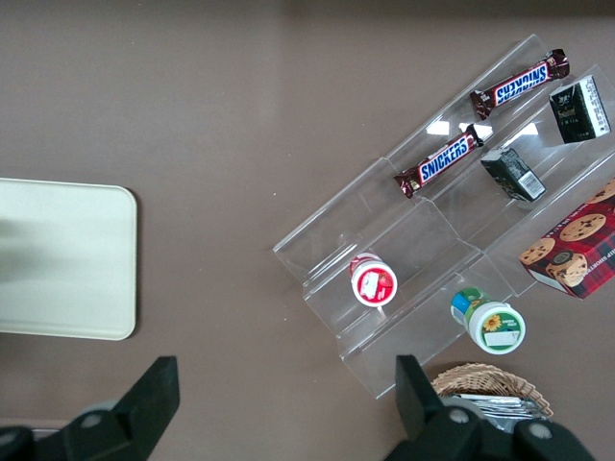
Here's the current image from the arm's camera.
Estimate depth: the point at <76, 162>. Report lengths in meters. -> 0.612 m
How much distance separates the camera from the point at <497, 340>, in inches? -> 14.8 in
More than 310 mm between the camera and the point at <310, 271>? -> yes
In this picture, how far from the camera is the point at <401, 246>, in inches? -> 23.9 in
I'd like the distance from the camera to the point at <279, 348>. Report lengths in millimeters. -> 635 mm
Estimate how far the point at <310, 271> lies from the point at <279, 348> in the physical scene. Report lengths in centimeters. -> 14.4 cm
